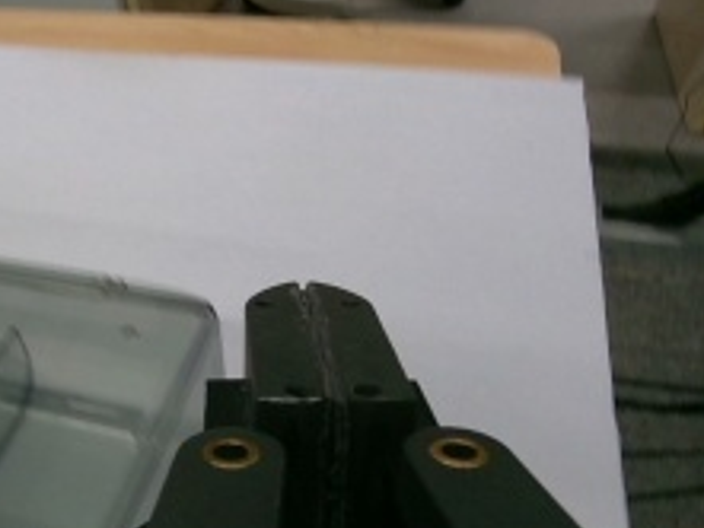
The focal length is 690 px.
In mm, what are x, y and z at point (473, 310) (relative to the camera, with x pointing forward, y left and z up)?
(215, -35, -14)

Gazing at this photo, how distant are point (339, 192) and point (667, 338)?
0.946 meters

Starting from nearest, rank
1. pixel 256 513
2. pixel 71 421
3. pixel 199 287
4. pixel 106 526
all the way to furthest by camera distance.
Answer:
pixel 256 513 < pixel 106 526 < pixel 71 421 < pixel 199 287

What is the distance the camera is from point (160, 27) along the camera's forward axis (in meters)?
0.375

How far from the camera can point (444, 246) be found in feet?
0.778

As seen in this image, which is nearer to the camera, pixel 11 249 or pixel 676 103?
pixel 11 249

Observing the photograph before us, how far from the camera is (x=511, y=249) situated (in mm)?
236

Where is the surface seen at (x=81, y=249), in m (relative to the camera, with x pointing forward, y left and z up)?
(0.233, 0.095, 0.005)

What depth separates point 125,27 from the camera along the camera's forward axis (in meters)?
0.373

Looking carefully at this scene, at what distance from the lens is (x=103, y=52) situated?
1.136 ft

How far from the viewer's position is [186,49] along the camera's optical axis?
35.0cm

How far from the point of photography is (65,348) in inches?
7.81

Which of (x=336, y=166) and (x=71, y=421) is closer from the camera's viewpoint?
(x=71, y=421)

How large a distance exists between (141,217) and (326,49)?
15.2cm

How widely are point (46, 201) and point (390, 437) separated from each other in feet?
0.712

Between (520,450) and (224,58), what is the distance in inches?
9.44

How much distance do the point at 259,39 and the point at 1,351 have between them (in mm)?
225

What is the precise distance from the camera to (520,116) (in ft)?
0.976

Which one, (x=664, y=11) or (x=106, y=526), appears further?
(x=664, y=11)

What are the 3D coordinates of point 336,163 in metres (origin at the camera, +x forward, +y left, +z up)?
(0.272, 0.007, 0.038)

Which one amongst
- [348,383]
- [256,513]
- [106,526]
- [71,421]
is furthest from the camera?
[71,421]

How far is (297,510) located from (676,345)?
1101mm

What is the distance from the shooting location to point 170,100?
309 millimetres
